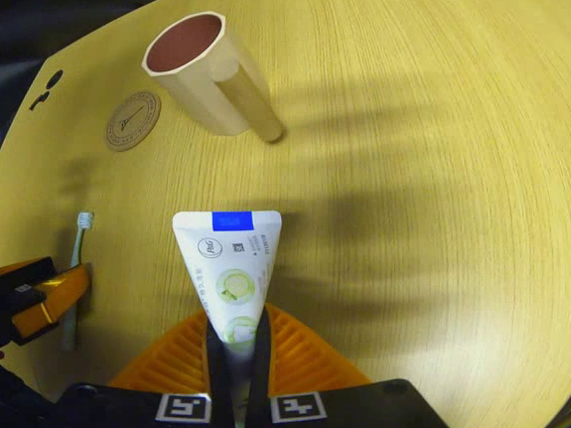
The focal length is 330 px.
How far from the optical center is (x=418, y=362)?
0.180 metres

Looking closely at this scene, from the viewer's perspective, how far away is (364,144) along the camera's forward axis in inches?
9.38

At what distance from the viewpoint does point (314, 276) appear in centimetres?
22.3

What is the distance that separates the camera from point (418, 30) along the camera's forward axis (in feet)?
0.816

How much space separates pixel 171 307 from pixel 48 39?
0.721 metres

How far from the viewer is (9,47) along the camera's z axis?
1.442ft

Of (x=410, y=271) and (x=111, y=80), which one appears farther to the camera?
(x=111, y=80)

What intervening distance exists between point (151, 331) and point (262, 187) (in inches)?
6.82

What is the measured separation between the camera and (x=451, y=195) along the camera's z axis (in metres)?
0.206

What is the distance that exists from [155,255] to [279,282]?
0.393 ft

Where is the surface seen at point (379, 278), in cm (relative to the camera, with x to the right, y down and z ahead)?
(6.4, 5.0, 20.8)

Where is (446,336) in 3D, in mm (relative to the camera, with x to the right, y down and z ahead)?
(109, 95, 180)

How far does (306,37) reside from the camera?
11.52 inches

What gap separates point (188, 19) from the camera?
218 mm

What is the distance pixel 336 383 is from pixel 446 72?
10.61 inches

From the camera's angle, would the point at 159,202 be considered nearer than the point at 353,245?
No

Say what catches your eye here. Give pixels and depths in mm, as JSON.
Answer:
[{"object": "toothpaste", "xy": [229, 269], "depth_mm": 116}]

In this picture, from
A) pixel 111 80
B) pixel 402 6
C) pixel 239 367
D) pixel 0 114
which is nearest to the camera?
pixel 239 367
